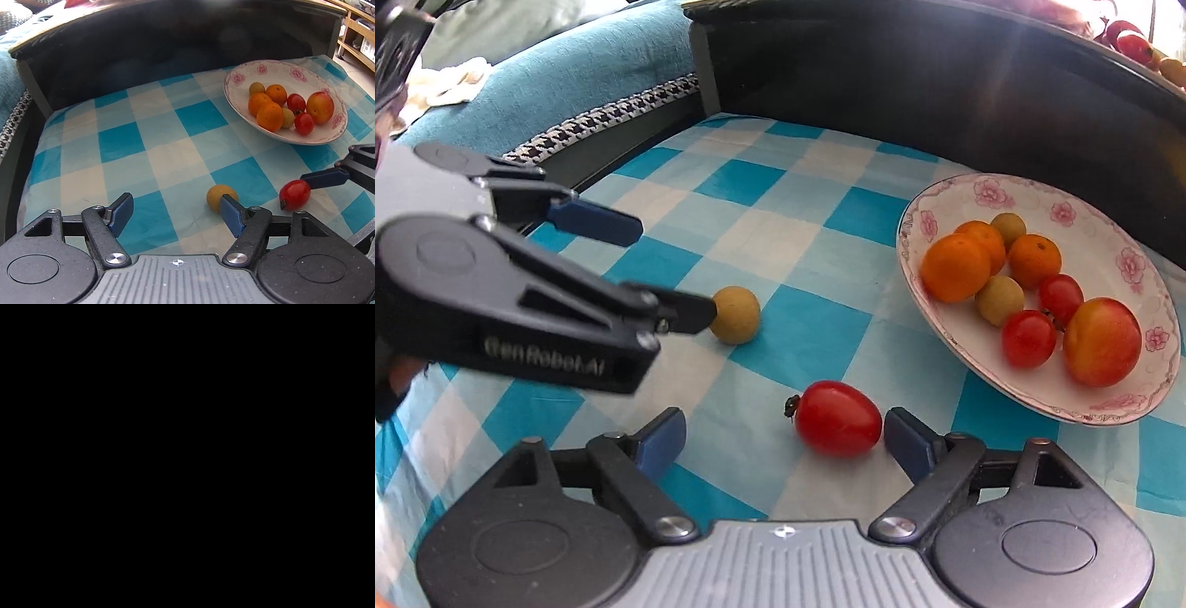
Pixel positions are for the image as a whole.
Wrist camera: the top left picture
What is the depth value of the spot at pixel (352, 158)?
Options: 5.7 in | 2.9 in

5.7 in

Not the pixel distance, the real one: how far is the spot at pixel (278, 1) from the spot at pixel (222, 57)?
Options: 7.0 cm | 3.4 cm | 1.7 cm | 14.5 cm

14.5 cm

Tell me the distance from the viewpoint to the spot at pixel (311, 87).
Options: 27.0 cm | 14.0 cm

27.0 cm

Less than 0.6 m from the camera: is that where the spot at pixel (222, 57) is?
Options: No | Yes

Yes

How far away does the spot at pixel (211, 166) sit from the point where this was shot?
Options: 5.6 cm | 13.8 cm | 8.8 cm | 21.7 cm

21.7 cm

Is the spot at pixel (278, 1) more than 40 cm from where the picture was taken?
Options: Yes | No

No

